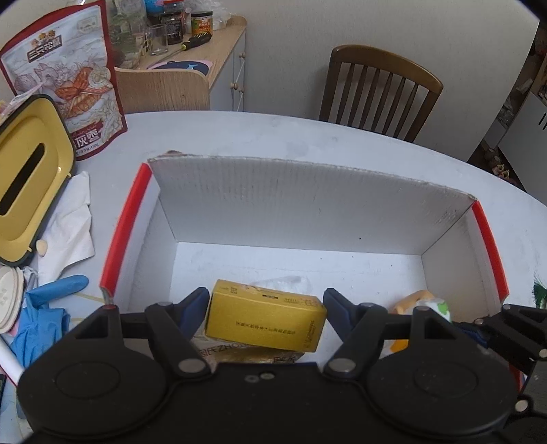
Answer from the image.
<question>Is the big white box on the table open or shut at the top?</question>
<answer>Open at the top</answer>
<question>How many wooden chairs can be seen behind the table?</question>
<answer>There is one wooden chair behind the table.</answer>
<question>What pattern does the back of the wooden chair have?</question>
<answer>Vertical slats</answer>
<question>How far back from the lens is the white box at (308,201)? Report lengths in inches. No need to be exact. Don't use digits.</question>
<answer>Eight inches</answer>
